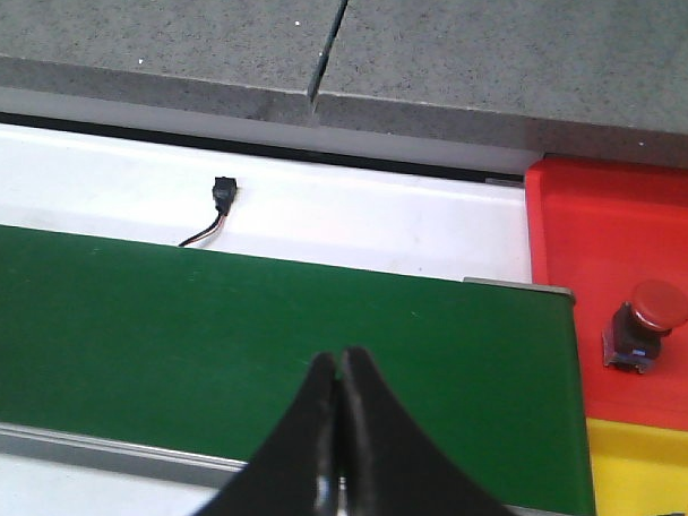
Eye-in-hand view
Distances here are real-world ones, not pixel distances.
The straight-line distance between the point at (8, 130) and the point at (471, 205) is 516 millimeters.
For the point at (8, 130) versus the point at (548, 166), the deeper object is the point at (8, 130).
The distance separating the point at (498, 52) and the point at (548, 166) is roughly 122 millimeters.
The picture puts the point at (498, 52) at a depth of 534 millimeters.
From the point at (643, 246) to the point at (79, 173) it is 556 millimeters.
Behind the point at (643, 246), at a greater camera distance, sits the point at (79, 173), by 78 millimeters.
The z-distance from the camera to the point at (596, 134) is 475 millimeters.
The distance between the lens and the point at (471, 205) is 541 millimeters.
